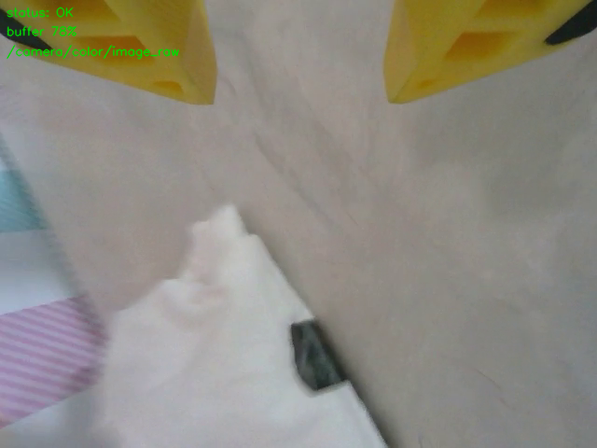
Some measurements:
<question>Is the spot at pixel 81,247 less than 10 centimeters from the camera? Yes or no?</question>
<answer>No</answer>
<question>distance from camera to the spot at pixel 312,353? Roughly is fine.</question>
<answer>The spot at pixel 312,353 sits about 19 centimeters away.</answer>
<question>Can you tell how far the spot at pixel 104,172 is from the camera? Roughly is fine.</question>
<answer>I'd say 30 centimeters.</answer>
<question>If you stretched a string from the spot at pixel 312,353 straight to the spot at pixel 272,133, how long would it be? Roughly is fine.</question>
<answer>It's about 13 centimeters.</answer>
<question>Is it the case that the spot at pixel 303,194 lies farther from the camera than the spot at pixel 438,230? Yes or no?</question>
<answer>Yes</answer>
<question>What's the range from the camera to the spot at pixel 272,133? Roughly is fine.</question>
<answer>Close to 22 centimeters.</answer>
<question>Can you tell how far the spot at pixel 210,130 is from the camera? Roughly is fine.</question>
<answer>Somewhere near 24 centimeters.</answer>
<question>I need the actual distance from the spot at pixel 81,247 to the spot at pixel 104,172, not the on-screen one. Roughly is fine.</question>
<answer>The distance is about 8 centimeters.</answer>
